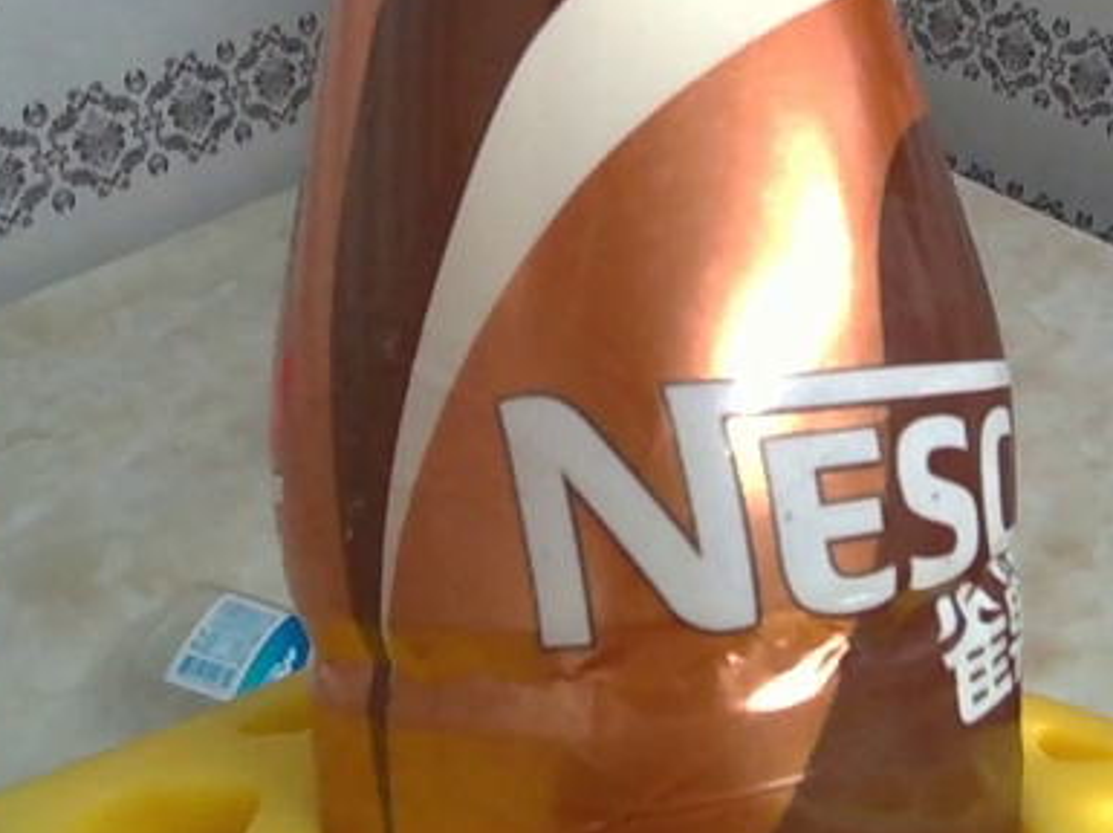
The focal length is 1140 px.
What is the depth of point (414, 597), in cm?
6.6
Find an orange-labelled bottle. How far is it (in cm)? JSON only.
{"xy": [646, 415], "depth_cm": 6.4}
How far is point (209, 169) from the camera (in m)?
0.730
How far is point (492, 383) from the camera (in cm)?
6.5
